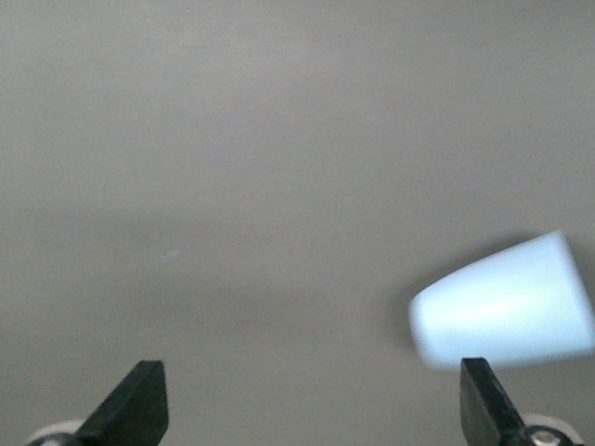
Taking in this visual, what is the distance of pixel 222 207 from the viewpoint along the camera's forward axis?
1.396 ft

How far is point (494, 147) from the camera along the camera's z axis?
35.6 cm

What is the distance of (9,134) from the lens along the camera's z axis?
0.470 m

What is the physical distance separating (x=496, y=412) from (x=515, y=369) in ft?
0.986

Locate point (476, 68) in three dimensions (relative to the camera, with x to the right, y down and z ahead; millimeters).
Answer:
(130, -112, 350)

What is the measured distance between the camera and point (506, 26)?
13.35 inches

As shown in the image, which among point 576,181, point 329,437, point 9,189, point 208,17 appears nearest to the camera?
point 576,181

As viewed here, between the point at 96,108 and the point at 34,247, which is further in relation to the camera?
the point at 34,247

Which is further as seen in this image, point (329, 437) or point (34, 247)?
point (34, 247)

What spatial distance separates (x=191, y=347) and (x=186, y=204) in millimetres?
126

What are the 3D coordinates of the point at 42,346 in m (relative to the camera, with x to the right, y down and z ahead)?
(-0.238, 0.115, 0.501)

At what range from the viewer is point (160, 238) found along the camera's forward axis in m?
0.446

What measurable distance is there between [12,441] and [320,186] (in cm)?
40.5

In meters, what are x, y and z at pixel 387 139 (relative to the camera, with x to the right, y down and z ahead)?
(0.069, -0.063, 0.377)

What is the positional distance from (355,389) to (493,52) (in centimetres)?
28.6

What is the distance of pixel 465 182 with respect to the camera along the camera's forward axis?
0.366m

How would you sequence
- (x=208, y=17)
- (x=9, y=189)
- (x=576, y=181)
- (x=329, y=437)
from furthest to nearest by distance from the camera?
(x=9, y=189)
(x=329, y=437)
(x=208, y=17)
(x=576, y=181)

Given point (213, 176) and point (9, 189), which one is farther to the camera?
point (9, 189)

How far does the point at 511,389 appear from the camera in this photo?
38.4cm

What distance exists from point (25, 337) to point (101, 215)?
0.493 ft

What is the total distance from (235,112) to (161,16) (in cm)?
9.9

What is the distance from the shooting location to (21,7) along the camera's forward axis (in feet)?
1.456

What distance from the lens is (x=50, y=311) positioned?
491 millimetres
